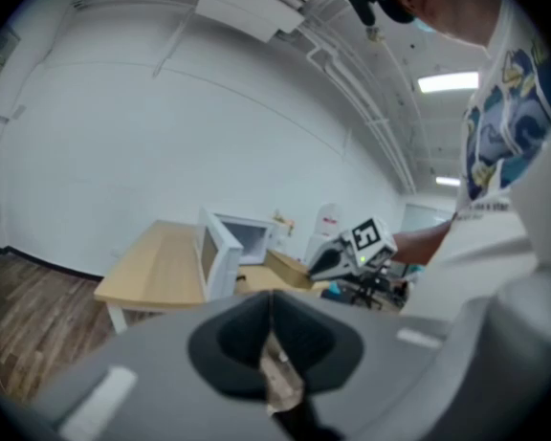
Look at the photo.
**Quick one: depth of the spot at (346, 156)? I need it in feet. Answer in a sentence.**
The depth is 7.5 feet.

**Depth of the spot at (173, 195) from the viewer? I need it in feet. Answer in a sentence.**
It's 3.5 feet away.

**closer one? the spot at (237, 94) / the spot at (302, 207)
Answer in a sentence.**
I'd say the spot at (237, 94).

**Find the distance between the spot at (316, 184) and the camera. I need it in feet. Answer in a sentence.**
It's about 6.5 feet away.

